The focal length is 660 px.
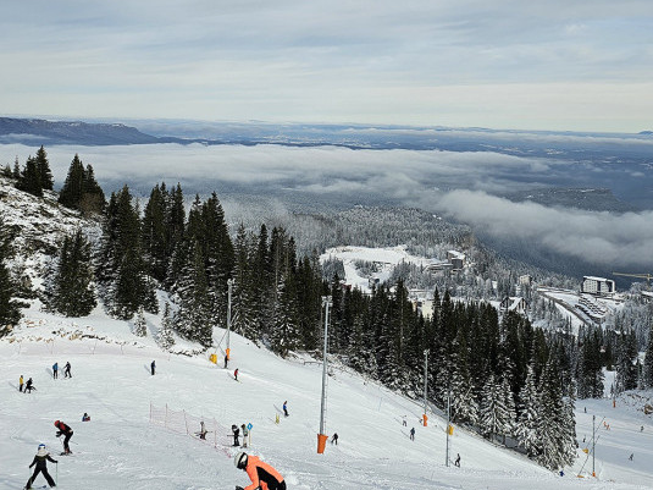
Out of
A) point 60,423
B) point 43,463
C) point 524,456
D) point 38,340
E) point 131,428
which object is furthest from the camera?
point 524,456

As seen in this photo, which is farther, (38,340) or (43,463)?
(38,340)

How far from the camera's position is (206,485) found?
19660 mm

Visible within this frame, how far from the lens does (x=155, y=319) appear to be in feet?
238

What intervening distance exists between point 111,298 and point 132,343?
11.0 m

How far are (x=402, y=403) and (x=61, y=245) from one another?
42587mm

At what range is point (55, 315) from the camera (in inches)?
2556

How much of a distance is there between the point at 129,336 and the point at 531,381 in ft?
148

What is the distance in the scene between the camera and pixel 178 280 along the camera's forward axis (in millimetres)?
79565

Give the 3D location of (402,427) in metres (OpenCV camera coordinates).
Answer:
(6.42, 15.36, 55.14)

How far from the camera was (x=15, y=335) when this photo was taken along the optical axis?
59.3 m

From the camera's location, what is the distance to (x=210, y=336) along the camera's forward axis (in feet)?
228

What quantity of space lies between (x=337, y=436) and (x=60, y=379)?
65.6 feet

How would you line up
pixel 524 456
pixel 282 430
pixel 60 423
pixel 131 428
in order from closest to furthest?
pixel 60 423 < pixel 131 428 < pixel 282 430 < pixel 524 456

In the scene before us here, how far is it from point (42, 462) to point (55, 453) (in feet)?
21.6

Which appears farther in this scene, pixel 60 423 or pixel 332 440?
pixel 332 440

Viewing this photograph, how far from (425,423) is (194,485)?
149 feet

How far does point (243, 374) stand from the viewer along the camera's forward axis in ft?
186

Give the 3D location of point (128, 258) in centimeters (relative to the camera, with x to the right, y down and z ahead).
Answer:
(-2072, 141, 7007)

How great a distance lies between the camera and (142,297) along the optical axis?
7142 centimetres

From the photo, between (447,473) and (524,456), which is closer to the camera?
(447,473)

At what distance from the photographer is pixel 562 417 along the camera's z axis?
7539 cm

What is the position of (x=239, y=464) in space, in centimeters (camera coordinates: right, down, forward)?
(-164, 418, 1259)
